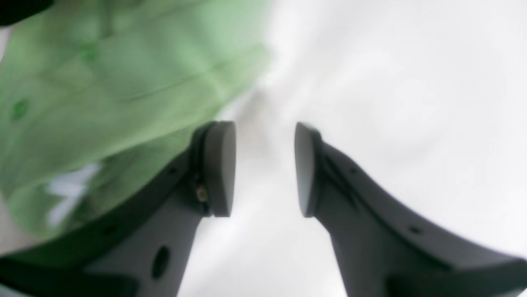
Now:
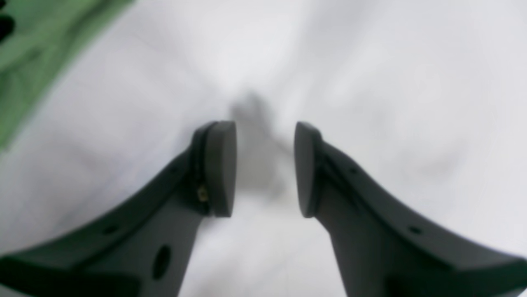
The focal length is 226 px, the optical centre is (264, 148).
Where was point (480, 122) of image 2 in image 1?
[520, 248]
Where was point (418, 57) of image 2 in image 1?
[485, 177]
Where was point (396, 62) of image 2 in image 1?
[466, 177]
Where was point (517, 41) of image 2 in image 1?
out of view
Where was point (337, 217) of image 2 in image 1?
on the gripper
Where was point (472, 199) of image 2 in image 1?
out of view
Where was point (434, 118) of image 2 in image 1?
[484, 234]
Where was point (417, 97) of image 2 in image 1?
[476, 211]
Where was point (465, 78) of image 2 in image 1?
[517, 206]
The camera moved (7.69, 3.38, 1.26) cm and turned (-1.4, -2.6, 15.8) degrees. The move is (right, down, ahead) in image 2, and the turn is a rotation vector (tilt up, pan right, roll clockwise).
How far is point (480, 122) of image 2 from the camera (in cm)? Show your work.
Same point in image 1: (520, 248)
Lens distortion: too large to triangulate
Estimated depth ≈ 15.7 cm
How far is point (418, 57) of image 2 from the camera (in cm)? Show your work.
Same point in image 1: (485, 177)
Lens distortion: small
With the camera's turn undone = (485, 177) rotated by (1.4, 2.6, -15.8) degrees = (505, 107)
Disparity in x = 505 − 418 = 87 px
Pixels from centre = 505 − 264 = 241 px
Depth = (focal length × move right − pixels from centre × move ahead) ÷ disparity = (226 × 7.69 − 241 × 1.26) ÷ 87 = (1737.94 − 303.66) ÷ 87 = 1434.28 ÷ 87 = 16.5 cm
